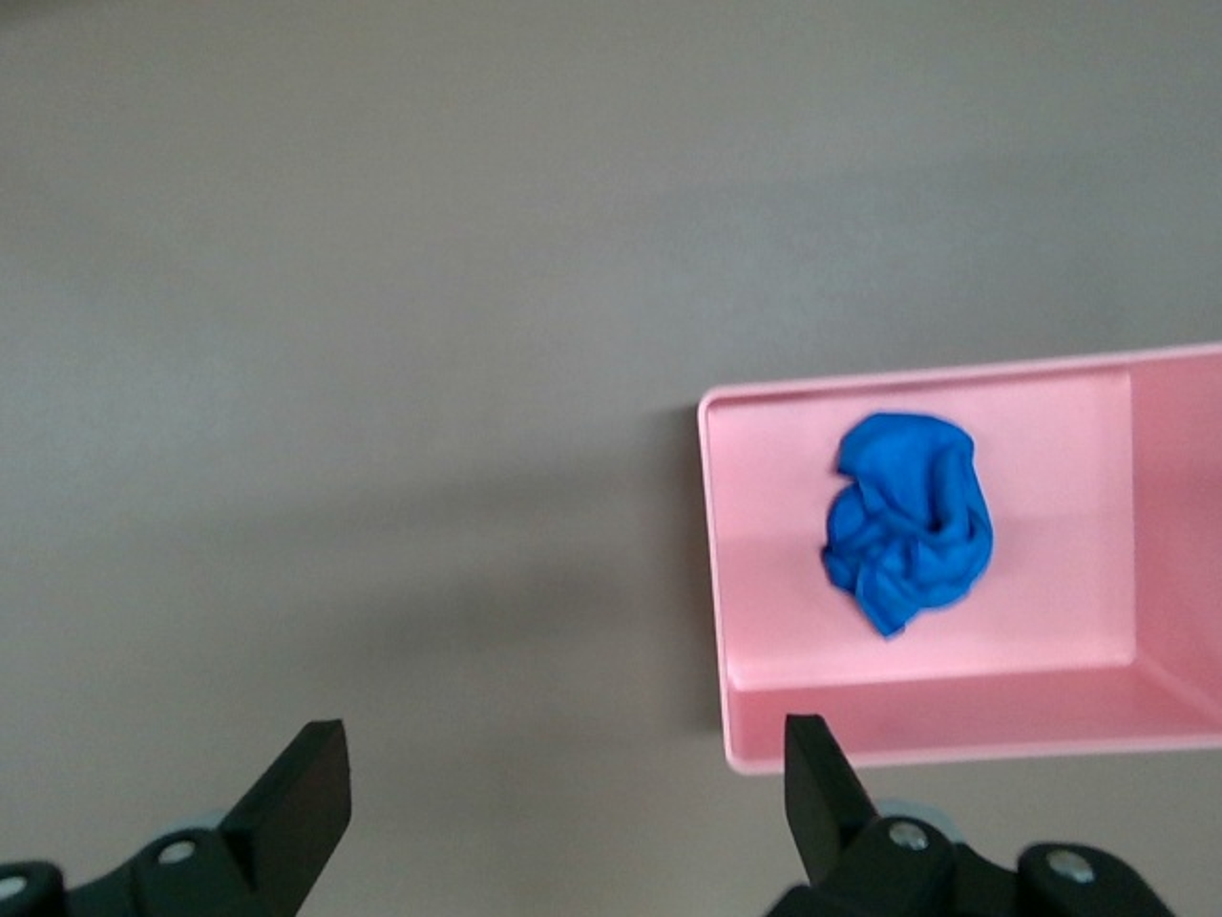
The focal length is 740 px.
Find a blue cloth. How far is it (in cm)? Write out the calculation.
Pixel: (909, 530)
Edges: (896, 632), (925, 415)
Apparent size = √((925 − 896)² + (632 − 415)²) = 219 px
Physical size ≈ 15.4 cm
Depth = focal length × physical size / apparent size = 740 × 15.4 / 219 = 52.0 cm
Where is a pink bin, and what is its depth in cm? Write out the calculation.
Pixel: (1083, 644)
Edges: (959, 370), (981, 757)
Apparent size = √((981 − 959)² + (757 − 370)²) = 388 px
Physical size ≈ 25.8 cm
Depth = focal length × physical size / apparent size = 740 × 25.8 / 388 = 49.2 cm
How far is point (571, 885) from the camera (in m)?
0.583
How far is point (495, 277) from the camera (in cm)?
52.9
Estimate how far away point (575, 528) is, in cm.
54.7
